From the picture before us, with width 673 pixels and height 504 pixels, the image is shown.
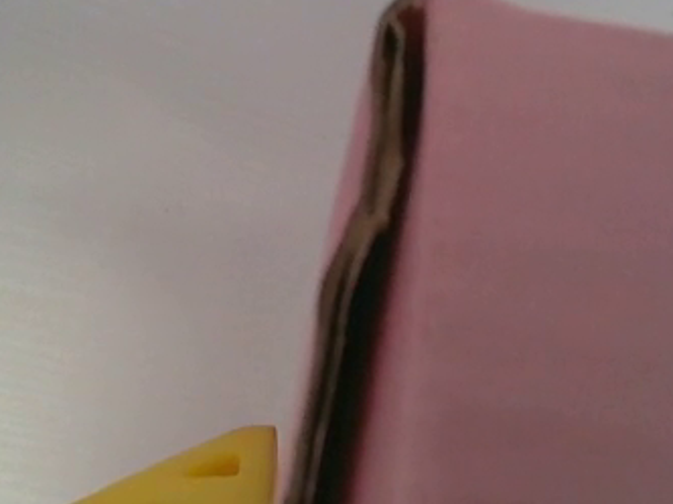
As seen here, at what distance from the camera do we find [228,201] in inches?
9.78

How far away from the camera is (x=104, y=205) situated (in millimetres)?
232

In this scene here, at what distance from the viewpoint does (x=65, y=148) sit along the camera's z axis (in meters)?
0.227

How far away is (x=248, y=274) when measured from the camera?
9.93 inches

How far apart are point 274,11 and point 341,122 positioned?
4.3cm

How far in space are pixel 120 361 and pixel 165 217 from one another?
4.5 centimetres

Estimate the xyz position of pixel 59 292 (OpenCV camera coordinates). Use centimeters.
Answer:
(-8.0, 1.2, 22.8)

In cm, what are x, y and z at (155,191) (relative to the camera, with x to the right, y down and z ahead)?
(-5.5, -1.9, 23.9)

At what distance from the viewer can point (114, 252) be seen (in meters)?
0.234

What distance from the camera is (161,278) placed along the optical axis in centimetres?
24.1

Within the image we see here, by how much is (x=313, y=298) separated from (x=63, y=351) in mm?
79

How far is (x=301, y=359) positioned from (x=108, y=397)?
0.062m

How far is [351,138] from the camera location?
0.872 feet

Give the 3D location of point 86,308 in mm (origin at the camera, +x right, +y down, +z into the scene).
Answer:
(-73, 16, 232)

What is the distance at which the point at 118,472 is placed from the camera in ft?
0.779

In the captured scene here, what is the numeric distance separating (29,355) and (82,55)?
8.8 centimetres

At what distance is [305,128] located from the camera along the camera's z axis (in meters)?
0.259
